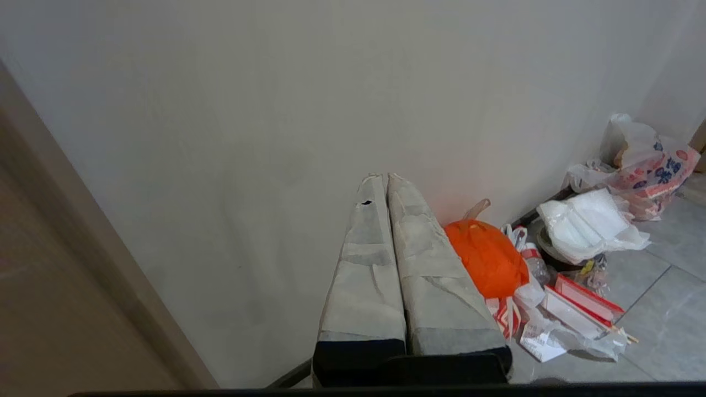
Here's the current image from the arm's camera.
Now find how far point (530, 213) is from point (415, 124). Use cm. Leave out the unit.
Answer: 76.5
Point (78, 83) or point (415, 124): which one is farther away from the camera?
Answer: point (415, 124)
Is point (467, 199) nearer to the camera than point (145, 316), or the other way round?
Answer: point (145, 316)
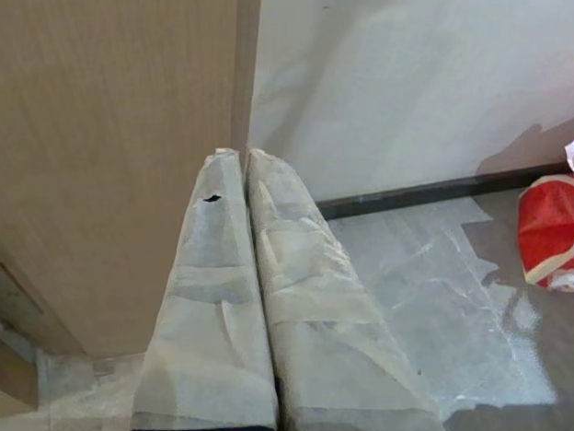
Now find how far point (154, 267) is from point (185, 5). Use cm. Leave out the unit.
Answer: 31.3
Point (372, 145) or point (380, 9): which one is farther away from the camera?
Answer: point (372, 145)
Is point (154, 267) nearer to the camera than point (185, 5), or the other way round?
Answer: point (185, 5)
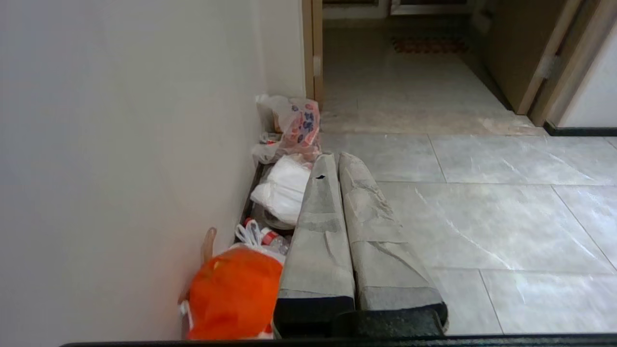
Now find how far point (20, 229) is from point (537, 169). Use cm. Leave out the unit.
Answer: 159.9
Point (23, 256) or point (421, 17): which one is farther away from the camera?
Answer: point (421, 17)
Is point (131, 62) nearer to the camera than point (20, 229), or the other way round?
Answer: point (20, 229)
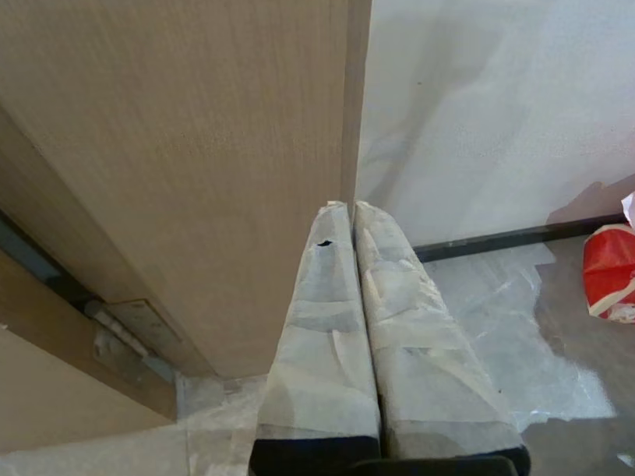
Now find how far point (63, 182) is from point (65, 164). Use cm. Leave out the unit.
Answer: 2.5
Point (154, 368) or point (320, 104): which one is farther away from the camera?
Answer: point (154, 368)
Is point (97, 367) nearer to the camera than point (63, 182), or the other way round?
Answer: point (63, 182)
